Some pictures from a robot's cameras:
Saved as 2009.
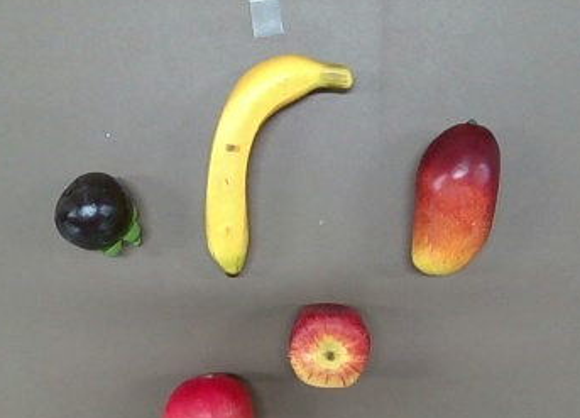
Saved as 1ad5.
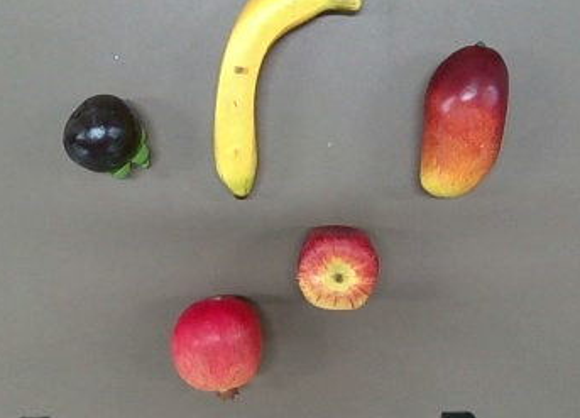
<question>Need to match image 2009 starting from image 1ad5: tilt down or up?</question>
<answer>up</answer>
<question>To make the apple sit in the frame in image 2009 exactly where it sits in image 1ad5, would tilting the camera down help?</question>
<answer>yes</answer>
